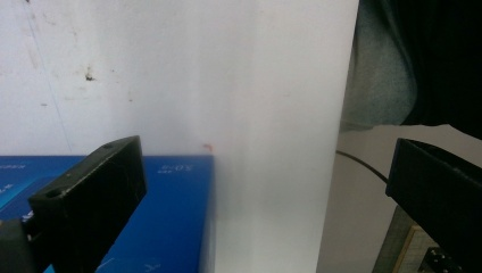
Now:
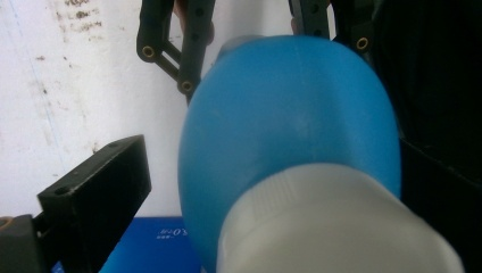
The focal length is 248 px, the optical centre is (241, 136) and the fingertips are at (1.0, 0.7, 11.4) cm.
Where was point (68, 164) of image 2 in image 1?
[58, 92]
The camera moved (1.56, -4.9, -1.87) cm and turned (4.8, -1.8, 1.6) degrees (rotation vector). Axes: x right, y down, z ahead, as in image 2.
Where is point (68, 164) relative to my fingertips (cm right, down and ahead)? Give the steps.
Same point in image 1: (58, 92)
Lens distortion: small
Corrected for the turn = (58, 92) rotated by (-4.8, 1.8, -1.6) degrees = (71, 119)
Parallax in y = 119 - 164 = -45 px
Pixels from centre = 119 - 136 = -17 px
Depth = (focal length * move down - pixels from centre * move ahead) / parallax = (248 * (-4.9) - (-17) * (-1.87)) / (-45) = (-1215.2 - 31.79) / (-45) = -1246.99 / (-45) = 27.7 cm
Right of the camera ~ -19.5 cm
Down from the camera ~ 3.1 cm
From the fingertips = (right, down, depth) - fingertips = (-19.5, 3.1, 27.7) - (1.0, 0.7, 11.4) = (-20.5, 2.4, 16.3) cm
Would the fingertips close on that exact spot? no
